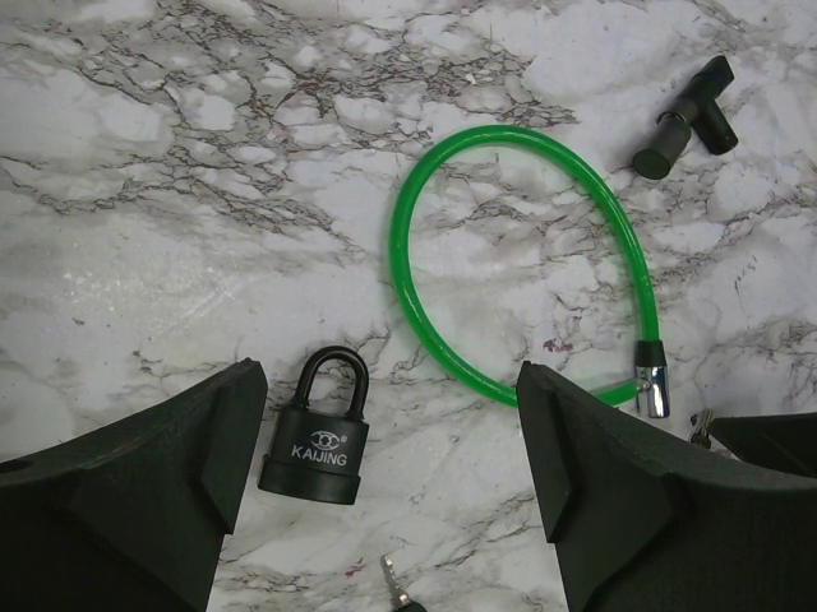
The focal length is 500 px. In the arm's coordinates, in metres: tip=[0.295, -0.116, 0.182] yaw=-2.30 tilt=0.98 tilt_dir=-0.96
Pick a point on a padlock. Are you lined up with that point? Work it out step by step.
Padlock: pixel (313, 459)
Where the gripper would land if it went straight down: (314, 360)
Gap right in the picture ≈ -0.002 m
Gap up in the picture ≈ -0.056 m
Picture right, in the arm's axes = (cos(yaw), sin(yaw)) = (cos(-2.30), sin(-2.30)) = (-0.666, -0.746)
Picture up, in the arm's axes = (-sin(yaw), cos(yaw)) = (0.746, -0.666)
Move = gap right × picture right + gap up × picture up = -0.002 × (-0.666, -0.746) + (-0.056) × (0.746, -0.666) = (-0.040, 0.039) m
Target = tip + move = (0.295, -0.116) + (-0.040, 0.039) = (0.255, -0.077) m
Length of the move = √((-0.040)² + 0.039²) = 0.056 m
Lined up (within 0.02 m)? 0.056 ≥ 0.02, so no
